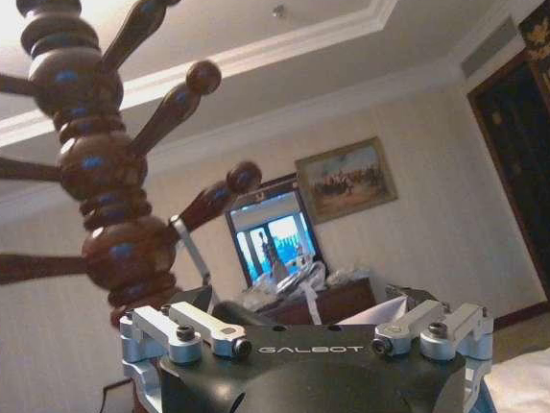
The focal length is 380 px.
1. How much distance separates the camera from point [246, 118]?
approximately 11.4 feet
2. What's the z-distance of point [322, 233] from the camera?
approximately 11.3 feet
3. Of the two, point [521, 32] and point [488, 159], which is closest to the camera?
point [521, 32]
